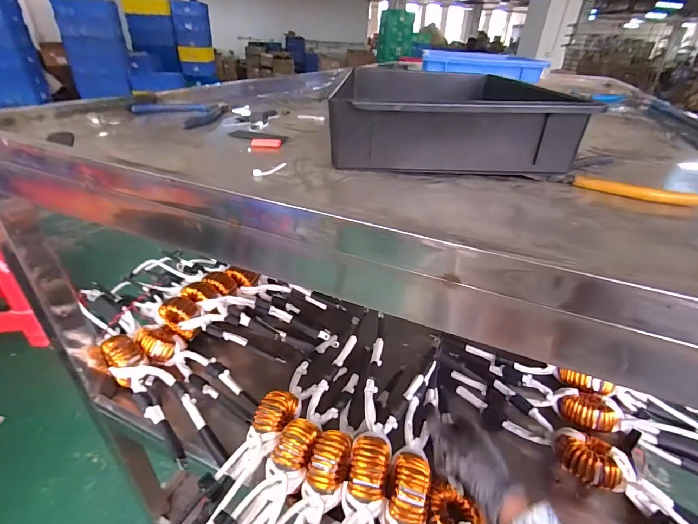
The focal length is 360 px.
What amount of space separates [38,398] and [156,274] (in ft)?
4.376

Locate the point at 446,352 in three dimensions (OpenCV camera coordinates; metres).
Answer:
(0.180, 0.168, 0.671)

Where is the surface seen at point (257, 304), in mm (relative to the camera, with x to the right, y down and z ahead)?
(-170, 79, 671)

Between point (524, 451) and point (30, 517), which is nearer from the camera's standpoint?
point (524, 451)

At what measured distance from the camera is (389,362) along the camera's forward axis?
65.5 cm

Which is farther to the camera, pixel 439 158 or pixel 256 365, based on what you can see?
pixel 256 365

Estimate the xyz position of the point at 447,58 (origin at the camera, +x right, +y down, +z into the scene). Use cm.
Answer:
(22.4, -46.3, 82.5)

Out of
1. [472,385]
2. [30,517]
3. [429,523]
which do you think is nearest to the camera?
[429,523]

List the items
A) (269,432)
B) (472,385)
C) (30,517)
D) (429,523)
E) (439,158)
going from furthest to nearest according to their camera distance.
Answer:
(30,517) → (472,385) → (269,432) → (429,523) → (439,158)

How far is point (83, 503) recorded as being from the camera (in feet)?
3.882

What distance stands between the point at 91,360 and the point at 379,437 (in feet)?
1.418

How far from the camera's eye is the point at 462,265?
0.732ft

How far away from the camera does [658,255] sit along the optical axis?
0.234 metres

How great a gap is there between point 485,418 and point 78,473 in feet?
4.608

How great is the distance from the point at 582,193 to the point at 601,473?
368 mm

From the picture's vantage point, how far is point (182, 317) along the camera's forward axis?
62.0 cm

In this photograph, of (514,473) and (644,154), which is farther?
(514,473)

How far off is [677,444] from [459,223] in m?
0.548

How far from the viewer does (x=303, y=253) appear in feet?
0.819

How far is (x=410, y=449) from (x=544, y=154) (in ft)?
1.179

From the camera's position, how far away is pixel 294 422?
0.458 m

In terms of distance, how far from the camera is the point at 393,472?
1.333 feet

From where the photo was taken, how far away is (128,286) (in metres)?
0.748
